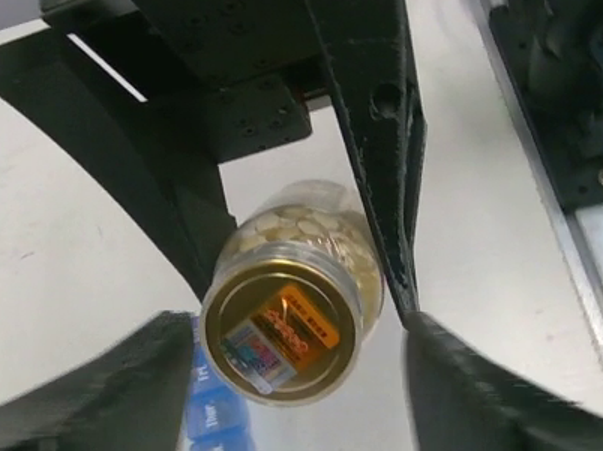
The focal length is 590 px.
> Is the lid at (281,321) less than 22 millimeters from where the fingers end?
yes
